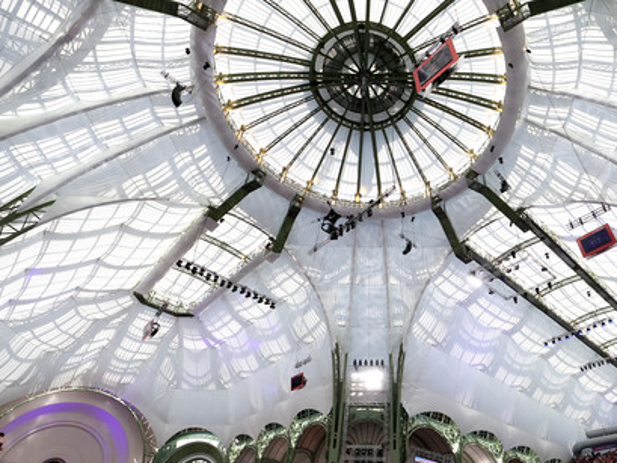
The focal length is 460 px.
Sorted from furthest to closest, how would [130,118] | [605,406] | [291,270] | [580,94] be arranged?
[605,406], [291,270], [130,118], [580,94]

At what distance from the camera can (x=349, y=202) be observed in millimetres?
30294

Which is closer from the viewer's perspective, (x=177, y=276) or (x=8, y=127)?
(x=8, y=127)

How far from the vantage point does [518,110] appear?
2305 cm

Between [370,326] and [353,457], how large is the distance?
9.91 m

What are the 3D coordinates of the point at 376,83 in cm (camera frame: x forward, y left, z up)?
(2572, -396, 830)

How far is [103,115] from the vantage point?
989 inches

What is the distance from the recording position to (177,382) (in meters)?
44.3

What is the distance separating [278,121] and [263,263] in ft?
38.1

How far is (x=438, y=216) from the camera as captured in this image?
1178 inches

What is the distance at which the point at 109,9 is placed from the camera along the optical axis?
20565 millimetres

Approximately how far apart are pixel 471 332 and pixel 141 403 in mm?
30384

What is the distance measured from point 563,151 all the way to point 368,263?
15762 mm

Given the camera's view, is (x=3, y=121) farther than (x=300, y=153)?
No

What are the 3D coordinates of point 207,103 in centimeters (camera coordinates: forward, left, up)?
(2568, 519, 685)

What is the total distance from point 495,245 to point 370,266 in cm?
943

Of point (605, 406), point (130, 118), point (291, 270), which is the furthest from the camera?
point (605, 406)

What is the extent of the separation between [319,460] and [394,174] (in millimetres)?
26321

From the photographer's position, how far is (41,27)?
20.2 meters

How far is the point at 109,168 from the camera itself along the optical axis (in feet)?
88.9

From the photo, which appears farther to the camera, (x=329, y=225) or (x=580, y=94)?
(x=329, y=225)

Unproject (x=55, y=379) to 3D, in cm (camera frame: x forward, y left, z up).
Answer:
(4117, 2052, -1223)

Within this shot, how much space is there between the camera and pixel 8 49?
20179 millimetres
